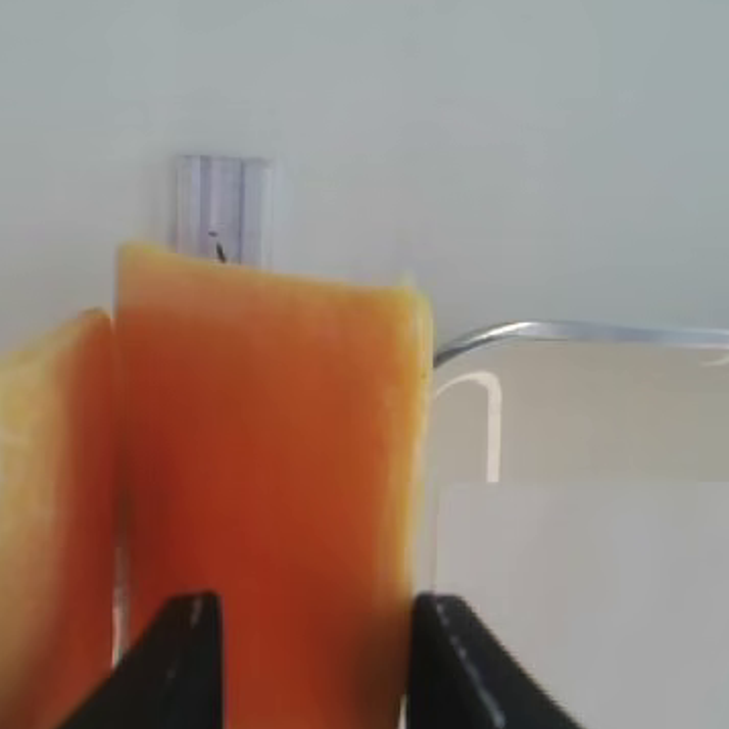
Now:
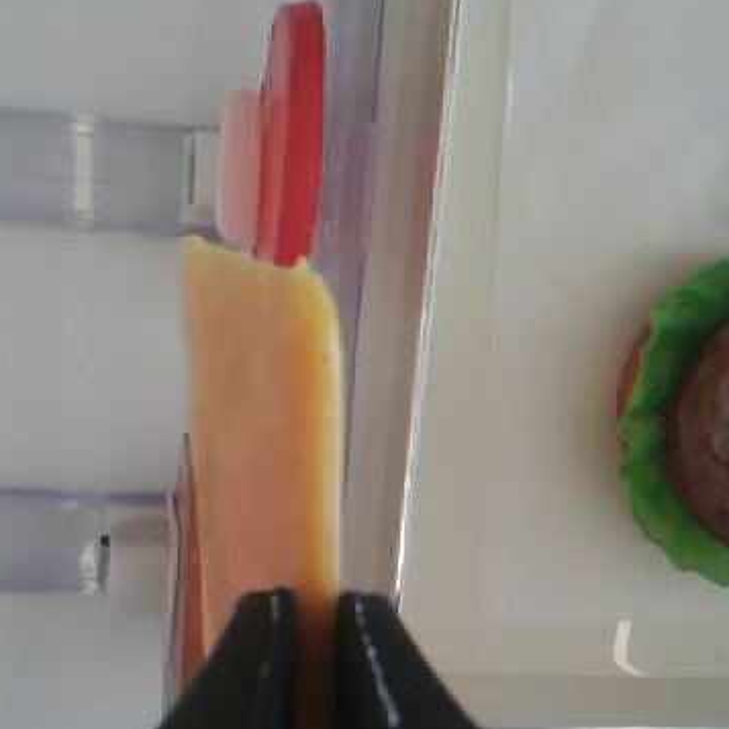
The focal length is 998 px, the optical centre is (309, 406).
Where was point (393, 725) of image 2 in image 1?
on the gripper
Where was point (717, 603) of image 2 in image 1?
out of view
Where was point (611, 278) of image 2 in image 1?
out of view
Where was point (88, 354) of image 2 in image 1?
out of view
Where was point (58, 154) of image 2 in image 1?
out of view
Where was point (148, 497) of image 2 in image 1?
out of view
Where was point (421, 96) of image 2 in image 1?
out of view
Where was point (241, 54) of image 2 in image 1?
out of view
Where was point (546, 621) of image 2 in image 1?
out of view
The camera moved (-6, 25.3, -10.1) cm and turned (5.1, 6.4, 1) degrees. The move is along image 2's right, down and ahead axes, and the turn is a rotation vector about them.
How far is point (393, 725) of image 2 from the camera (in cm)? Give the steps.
In image 1: it moves with the camera, so can't triangulate
Estimated depth ~ 8.6 cm
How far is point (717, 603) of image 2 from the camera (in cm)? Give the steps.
In image 1: out of view, so can't triangulate
Estimated depth ~ 36.2 cm
